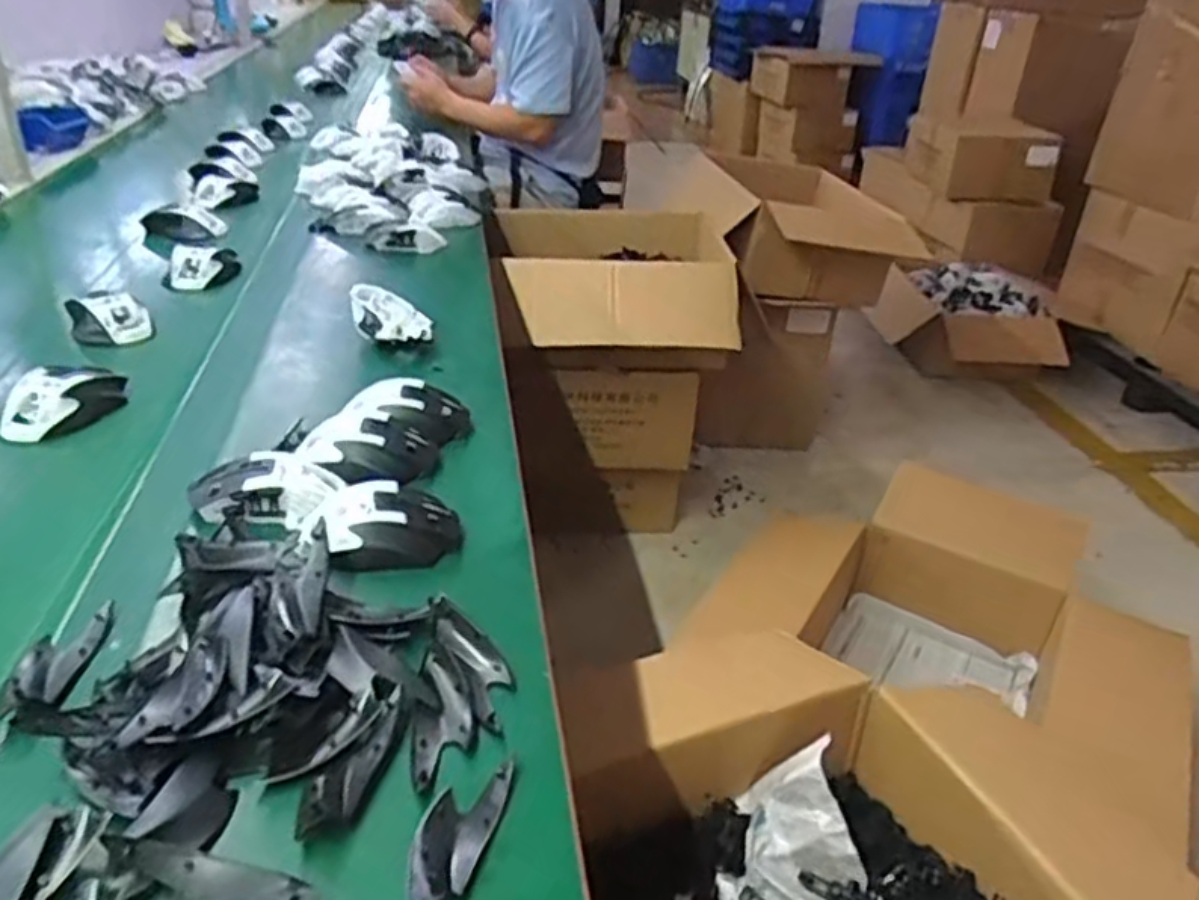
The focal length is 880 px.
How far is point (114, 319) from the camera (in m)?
0.90
